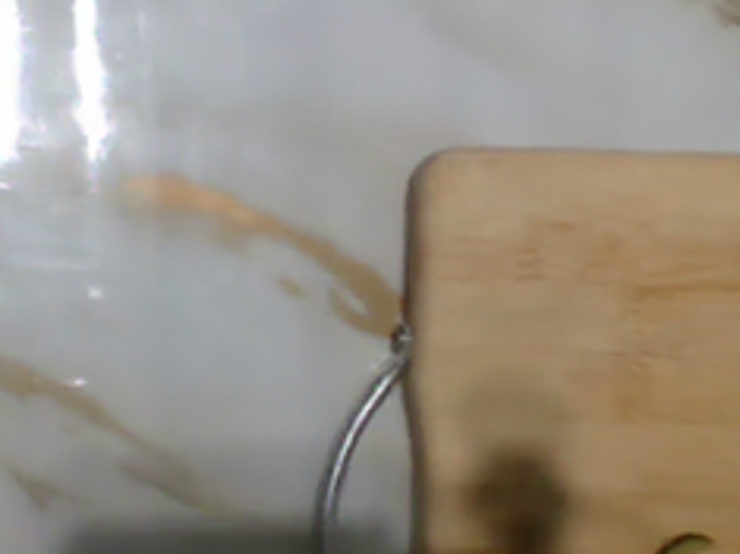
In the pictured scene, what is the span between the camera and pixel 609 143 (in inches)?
17.54

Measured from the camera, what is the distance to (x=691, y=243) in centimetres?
43.1

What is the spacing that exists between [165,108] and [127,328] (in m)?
0.066

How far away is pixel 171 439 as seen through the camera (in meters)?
0.418

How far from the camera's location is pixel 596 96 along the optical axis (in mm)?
445

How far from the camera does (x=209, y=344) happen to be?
1.380 feet

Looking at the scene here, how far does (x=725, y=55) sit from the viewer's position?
45.3 cm

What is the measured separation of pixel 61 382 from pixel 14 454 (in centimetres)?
2.6

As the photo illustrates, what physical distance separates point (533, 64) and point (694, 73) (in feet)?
0.162

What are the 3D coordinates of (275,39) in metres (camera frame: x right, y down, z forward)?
(-0.028, -0.070, 0.424)

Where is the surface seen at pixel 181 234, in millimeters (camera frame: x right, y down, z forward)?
(-56, -13, 419)

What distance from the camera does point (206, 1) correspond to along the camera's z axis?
42.0 centimetres

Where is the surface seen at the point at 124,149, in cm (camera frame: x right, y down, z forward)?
(-7.2, -3.8, 41.5)

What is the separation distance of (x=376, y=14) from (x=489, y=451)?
5.24 inches

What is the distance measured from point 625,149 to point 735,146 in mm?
34

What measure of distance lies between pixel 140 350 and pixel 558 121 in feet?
0.470

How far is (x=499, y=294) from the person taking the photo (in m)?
0.419

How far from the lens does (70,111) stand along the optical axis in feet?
1.350
